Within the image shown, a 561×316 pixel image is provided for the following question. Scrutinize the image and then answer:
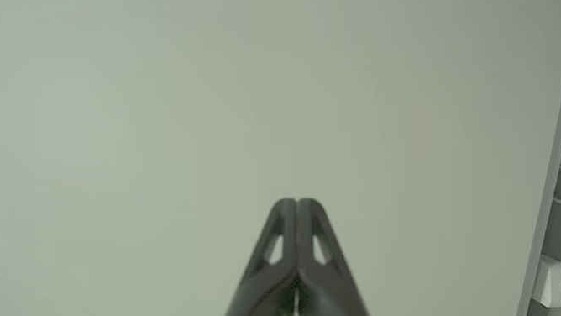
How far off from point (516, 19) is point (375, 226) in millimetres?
396

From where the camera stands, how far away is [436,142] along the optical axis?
26.47 inches

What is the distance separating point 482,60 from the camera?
624 millimetres

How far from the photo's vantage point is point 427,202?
71.2 centimetres

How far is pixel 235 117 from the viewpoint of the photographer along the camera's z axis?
0.669 m

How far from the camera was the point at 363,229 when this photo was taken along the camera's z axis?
73.6 centimetres

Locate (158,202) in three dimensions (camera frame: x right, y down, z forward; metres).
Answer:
(-0.214, 0.079, 0.727)

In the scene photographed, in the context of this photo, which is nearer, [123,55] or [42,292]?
[123,55]

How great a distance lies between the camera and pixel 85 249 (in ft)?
2.513

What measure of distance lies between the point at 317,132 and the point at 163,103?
24.7 centimetres

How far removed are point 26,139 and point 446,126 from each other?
0.687 meters

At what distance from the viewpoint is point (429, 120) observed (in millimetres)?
660

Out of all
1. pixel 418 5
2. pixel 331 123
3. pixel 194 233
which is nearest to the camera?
pixel 418 5

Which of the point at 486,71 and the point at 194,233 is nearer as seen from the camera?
the point at 486,71

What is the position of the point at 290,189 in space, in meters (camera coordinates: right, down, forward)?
(0.016, 0.054, 0.707)

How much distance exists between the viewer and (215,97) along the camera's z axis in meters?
0.658

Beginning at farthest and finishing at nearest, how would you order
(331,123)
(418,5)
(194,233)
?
(194,233) > (331,123) > (418,5)

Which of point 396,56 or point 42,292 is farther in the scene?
point 42,292

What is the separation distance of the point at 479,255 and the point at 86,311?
0.782m

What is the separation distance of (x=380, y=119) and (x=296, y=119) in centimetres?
13.4

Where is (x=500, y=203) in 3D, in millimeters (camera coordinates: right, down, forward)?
(392, 81, 709)

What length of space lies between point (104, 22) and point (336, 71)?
0.348 metres

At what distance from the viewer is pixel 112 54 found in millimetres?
640
